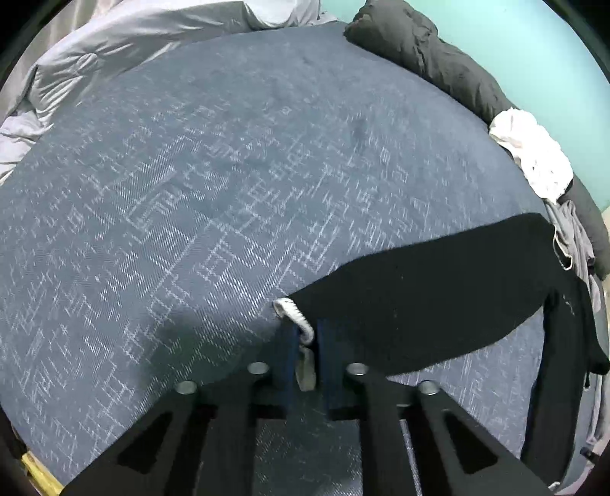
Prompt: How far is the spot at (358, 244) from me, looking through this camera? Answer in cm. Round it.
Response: 17

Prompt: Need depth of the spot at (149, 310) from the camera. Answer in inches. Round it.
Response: 4

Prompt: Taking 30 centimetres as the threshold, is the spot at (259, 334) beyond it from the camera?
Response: No

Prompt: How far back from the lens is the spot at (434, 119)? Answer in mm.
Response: 360

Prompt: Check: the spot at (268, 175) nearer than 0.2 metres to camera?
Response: Yes

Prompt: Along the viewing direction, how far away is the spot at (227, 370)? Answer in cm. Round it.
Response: 11

